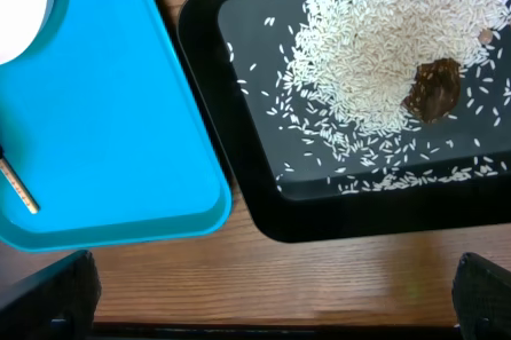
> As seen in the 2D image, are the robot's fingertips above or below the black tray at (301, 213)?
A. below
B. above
A.
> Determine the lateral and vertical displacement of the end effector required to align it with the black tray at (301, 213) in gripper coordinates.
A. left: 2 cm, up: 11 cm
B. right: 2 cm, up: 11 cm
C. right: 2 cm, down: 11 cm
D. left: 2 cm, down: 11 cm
C.
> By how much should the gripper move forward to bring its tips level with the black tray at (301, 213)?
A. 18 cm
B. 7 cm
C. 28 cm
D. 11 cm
A.
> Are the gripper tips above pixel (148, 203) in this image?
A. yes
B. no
B.
